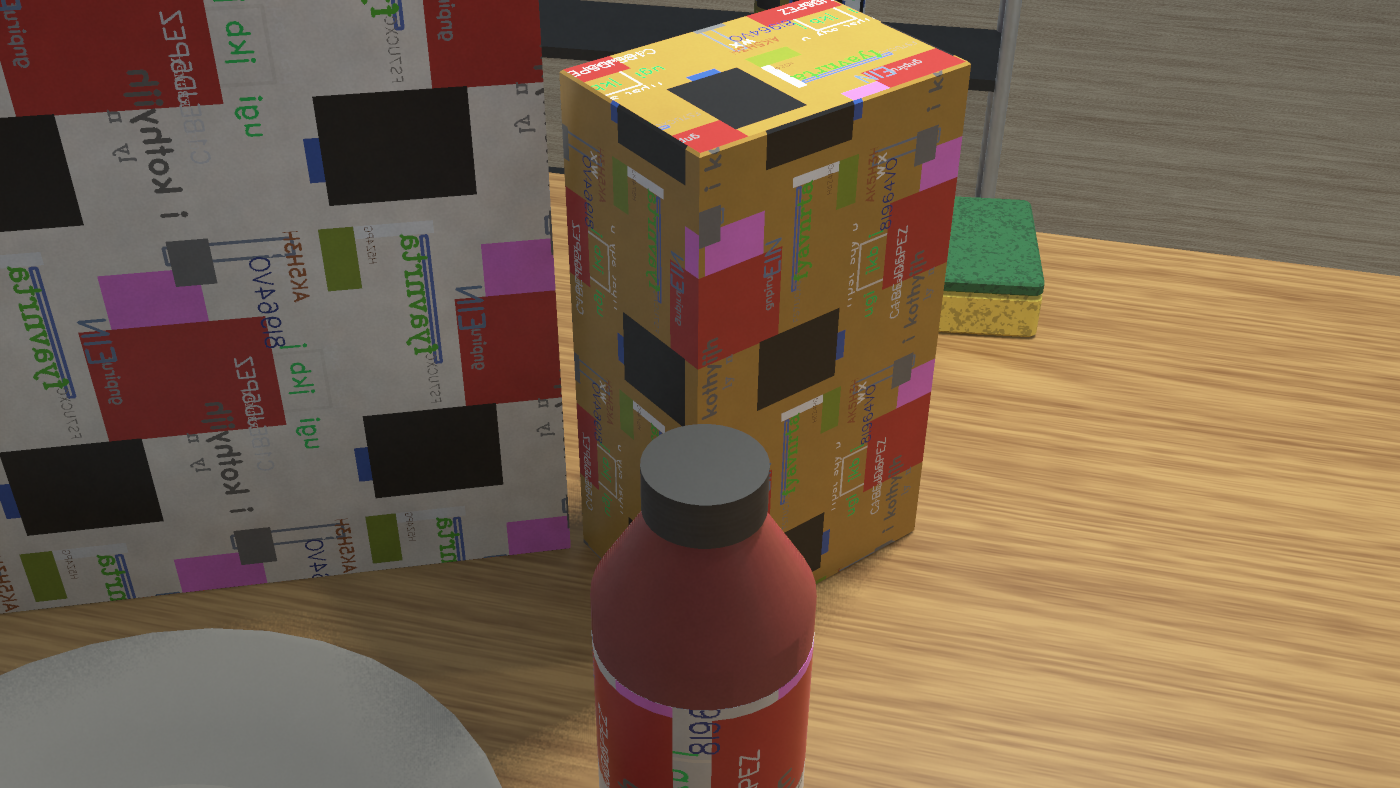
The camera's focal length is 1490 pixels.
camera depth of the spot at column 579, row 91 - 41 centimeters
the bottle seen at column 702, row 625 camera distance - 34 centimeters
depth at the spot at column 697, row 20 - 221 centimeters
the box seen at column 764, row 261 distance from lens - 41 centimeters
distance the box seen at column 764, row 261 to the bottle seen at column 702, row 625 - 11 centimeters
measured depth of the spot at column 371, row 621 - 48 centimeters
